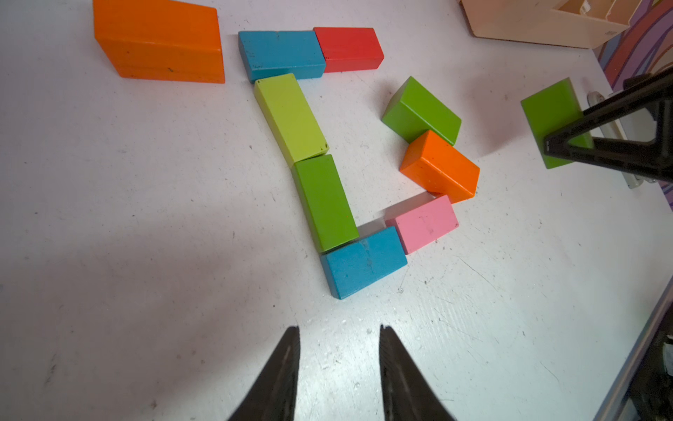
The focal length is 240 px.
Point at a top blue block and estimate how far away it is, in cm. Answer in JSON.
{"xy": [286, 51], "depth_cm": 17.4}
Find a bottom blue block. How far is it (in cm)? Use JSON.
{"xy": [365, 260], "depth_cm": 16.4}
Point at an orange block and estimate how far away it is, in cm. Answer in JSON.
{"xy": [157, 38], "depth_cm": 12.9}
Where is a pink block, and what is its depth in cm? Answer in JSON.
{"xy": [431, 221], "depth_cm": 19.1}
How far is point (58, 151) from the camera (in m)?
0.127
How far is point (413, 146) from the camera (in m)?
0.205
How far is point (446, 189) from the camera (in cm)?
20.3
